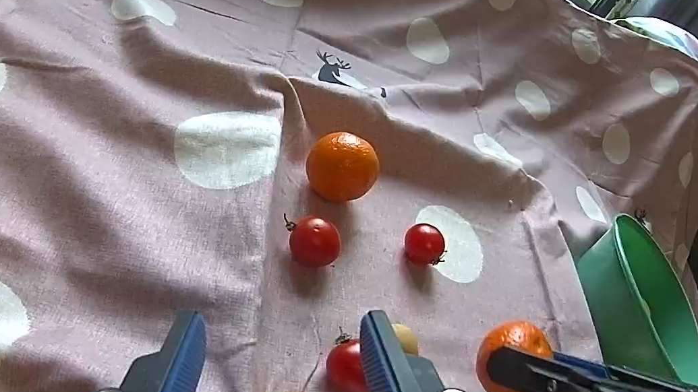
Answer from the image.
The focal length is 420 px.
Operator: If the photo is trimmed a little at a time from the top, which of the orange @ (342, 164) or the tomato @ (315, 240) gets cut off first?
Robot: the orange
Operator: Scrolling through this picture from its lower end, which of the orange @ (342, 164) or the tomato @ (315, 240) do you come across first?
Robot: the tomato
